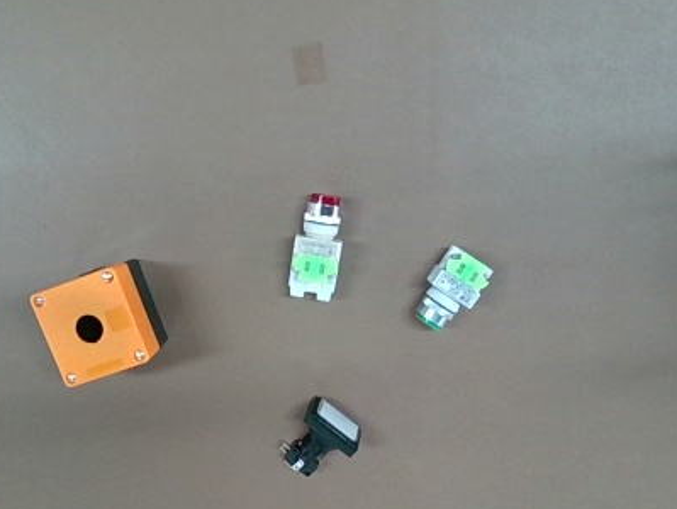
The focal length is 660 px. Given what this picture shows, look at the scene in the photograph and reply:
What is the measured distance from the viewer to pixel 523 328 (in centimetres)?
55.0

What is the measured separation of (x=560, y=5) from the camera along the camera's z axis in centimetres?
52.2

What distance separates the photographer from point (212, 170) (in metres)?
0.528

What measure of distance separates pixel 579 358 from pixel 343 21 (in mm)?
330

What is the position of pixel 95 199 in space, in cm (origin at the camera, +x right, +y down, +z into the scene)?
(-19.9, -4.5, 52.8)

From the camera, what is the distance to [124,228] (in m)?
0.531

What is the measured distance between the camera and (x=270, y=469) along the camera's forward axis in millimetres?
558

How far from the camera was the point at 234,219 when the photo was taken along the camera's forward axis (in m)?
0.533

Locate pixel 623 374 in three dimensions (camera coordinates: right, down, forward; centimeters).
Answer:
(23.4, 10.0, 55.7)

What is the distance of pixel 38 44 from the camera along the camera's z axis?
51.3 centimetres

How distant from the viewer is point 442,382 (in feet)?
1.815

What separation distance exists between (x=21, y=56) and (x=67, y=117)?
5.9 cm

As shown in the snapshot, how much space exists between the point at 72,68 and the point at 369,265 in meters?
0.283

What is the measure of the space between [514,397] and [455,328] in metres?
0.079

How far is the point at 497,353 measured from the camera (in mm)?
551

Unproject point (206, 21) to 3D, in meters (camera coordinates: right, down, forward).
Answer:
(-0.103, -0.179, 0.515)

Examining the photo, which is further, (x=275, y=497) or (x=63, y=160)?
(x=275, y=497)

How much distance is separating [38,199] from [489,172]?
1.197 feet

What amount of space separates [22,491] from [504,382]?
0.436 metres

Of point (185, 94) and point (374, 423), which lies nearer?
point (185, 94)
